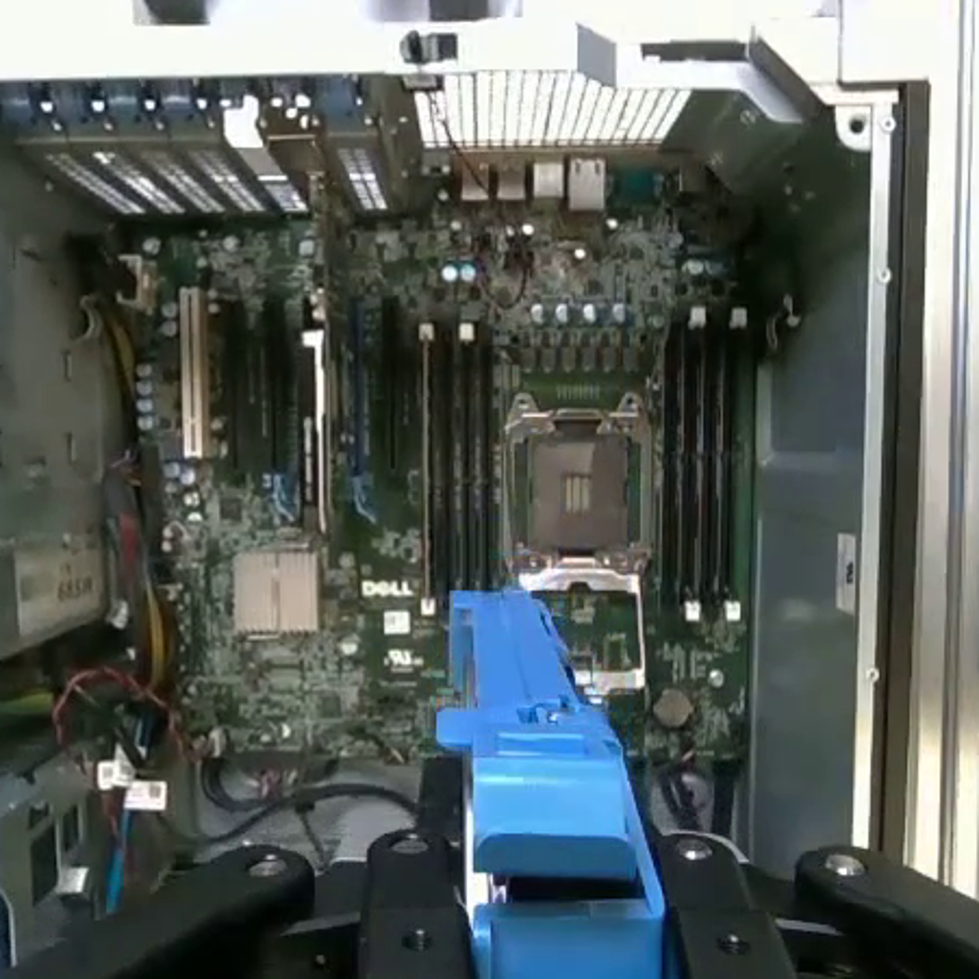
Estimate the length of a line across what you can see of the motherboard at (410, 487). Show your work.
Real span ≈ 31.3 cm
Endpoints: (159, 508), (749, 459)
Span in pixels = √((749 - 159)² + (508 - 459)²) = 592 px
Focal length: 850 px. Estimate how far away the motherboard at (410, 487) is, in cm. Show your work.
Distance from the camera = focal length · real span / span in pixels = 850 · 31.3 / 592 = 44.9 cm
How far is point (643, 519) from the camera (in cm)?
44.8
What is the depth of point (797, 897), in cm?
10.3
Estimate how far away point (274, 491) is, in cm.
43.7
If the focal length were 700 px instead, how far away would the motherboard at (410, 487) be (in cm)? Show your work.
Distance from the camera = focal length · real span / span in pixels = 700 · 31.3 / 592 = 37.0 cm
